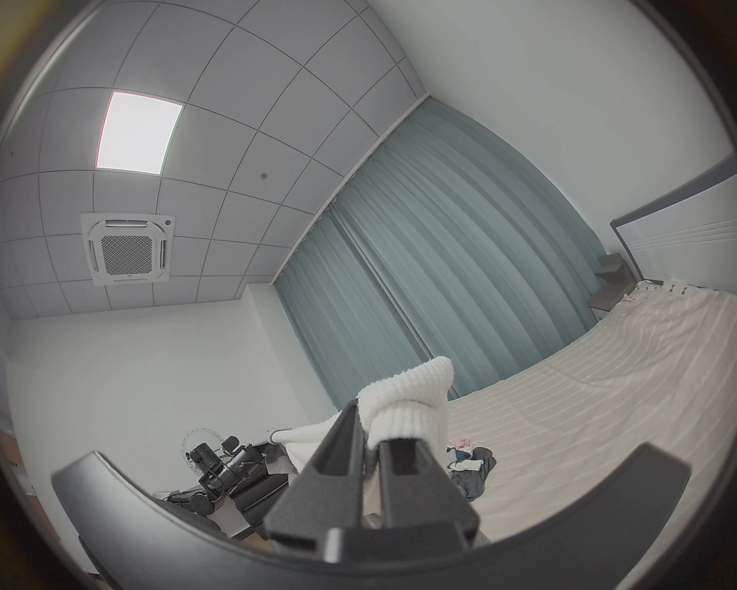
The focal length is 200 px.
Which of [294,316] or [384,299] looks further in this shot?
[294,316]

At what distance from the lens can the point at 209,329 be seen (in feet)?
7.51

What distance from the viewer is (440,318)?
5.526 ft

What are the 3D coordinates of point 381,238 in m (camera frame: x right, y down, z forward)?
(0.142, -0.578, 1.954)

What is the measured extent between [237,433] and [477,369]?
2670 mm

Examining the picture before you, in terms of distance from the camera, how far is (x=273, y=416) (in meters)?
2.21

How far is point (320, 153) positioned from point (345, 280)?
1370 mm

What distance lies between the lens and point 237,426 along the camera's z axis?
183.1cm

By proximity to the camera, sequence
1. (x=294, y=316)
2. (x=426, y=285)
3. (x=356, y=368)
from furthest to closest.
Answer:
(x=294, y=316) > (x=356, y=368) > (x=426, y=285)

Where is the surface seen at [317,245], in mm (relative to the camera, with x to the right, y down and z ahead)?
(-647, -652, 2482)

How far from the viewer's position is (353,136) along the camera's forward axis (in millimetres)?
1682

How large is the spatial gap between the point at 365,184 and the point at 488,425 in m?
2.37

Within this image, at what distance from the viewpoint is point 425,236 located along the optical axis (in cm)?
170.9

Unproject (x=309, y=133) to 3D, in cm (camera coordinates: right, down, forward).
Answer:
(-51.8, -145.1, 142.1)

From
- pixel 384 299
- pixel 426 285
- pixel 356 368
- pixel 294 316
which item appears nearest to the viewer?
pixel 426 285

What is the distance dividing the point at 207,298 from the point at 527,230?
12.508 feet

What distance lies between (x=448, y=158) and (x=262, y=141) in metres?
1.64

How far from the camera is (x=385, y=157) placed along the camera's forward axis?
6.136 ft

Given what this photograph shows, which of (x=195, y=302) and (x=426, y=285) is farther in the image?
(x=195, y=302)

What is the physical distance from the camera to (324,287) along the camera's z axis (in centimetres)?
243.5

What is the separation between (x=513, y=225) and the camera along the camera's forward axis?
130.1cm

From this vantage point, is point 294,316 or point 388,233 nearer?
point 388,233

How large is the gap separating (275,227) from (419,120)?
2.03 m
